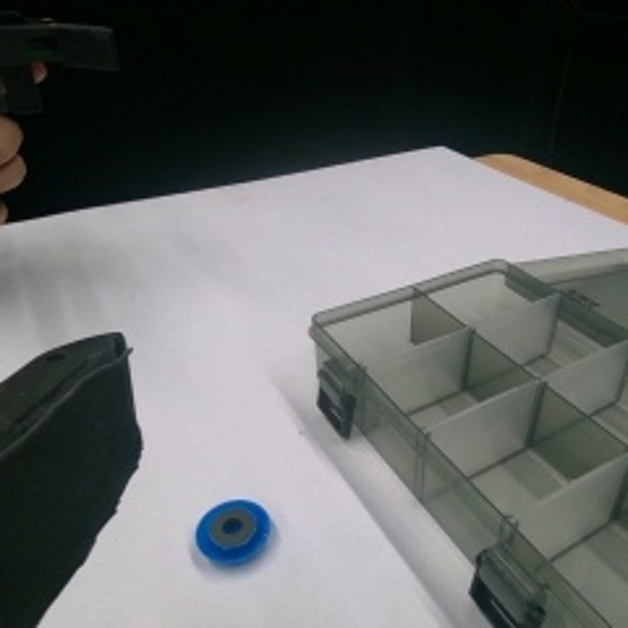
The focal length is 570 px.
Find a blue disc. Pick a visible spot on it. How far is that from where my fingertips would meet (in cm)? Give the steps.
Where the fingertips would meet: pixel (405, 347), depth ≈ 11.2 cm
Blue disc: pixel (231, 529), depth ≈ 22.7 cm
Ahead = object depth − fingertip depth = 22.7 − 11.2 = 11.5 cm
Right of the fingertips ≈ -6.0 cm
Down from the fingertips ≈ 8.0 cm
Distance = √(ahead² + right² + down²) = √(11.5² + (-6.0)² + 8.0²) = 15.2 cm
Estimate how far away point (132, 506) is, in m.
0.241
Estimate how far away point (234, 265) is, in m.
0.429
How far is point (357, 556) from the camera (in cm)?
22.1
